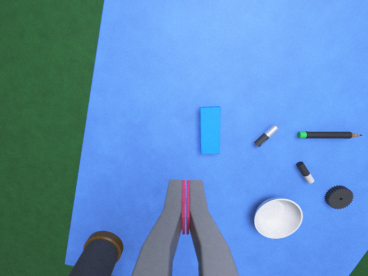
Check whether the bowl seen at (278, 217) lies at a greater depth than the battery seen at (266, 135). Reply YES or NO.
YES
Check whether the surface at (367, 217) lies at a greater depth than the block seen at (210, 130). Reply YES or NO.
YES
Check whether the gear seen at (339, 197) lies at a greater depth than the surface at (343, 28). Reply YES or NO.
YES
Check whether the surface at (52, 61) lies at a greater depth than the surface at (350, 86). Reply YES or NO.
YES
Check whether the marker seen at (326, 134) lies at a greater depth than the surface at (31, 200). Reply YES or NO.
NO
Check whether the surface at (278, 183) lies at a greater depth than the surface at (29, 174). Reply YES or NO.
NO
